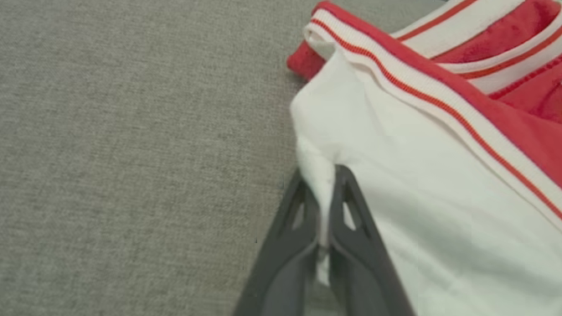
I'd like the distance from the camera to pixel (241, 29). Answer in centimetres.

20.8 cm.

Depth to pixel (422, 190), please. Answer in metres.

0.134 m.

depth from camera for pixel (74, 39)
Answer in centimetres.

18.3 cm.

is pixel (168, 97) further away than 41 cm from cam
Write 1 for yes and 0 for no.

0

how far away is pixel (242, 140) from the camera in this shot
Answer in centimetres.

16.1 cm.

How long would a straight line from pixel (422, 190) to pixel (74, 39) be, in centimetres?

15.9 cm.

